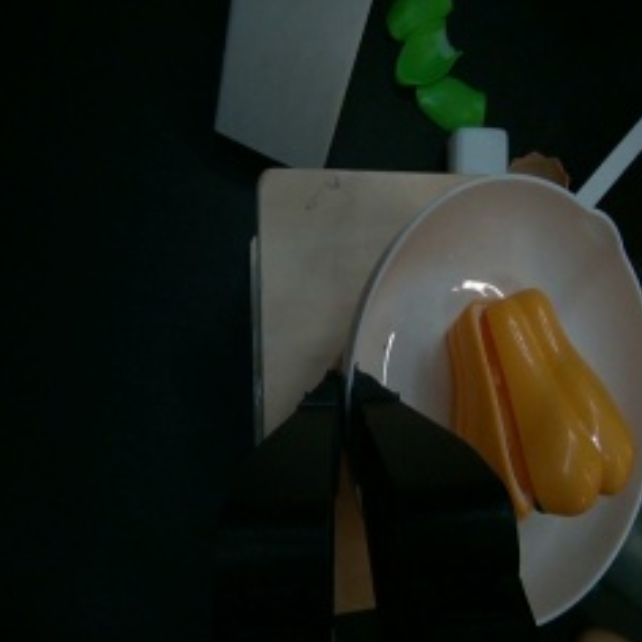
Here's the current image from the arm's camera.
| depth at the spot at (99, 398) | 10.8 inches. |
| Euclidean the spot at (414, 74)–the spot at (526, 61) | 3.9 inches. |
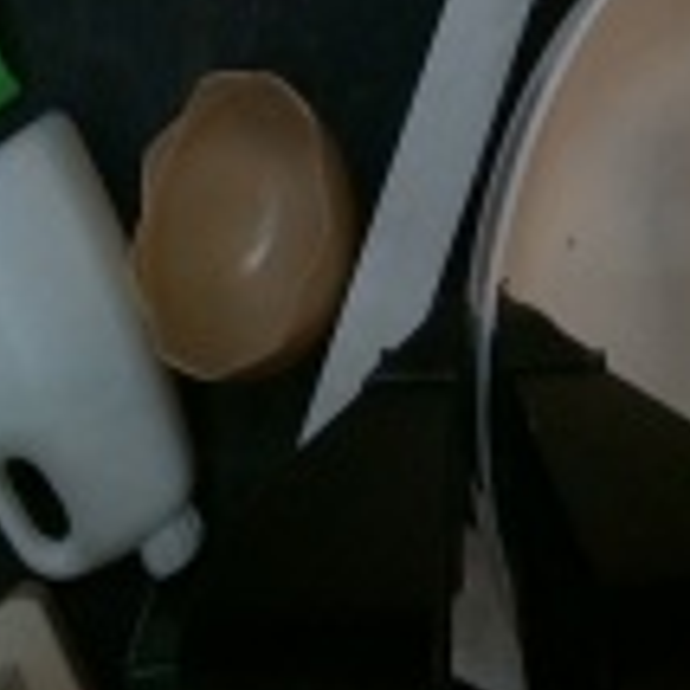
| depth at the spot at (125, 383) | 6.9 inches. |
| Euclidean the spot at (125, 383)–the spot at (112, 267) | 0.6 inches. |
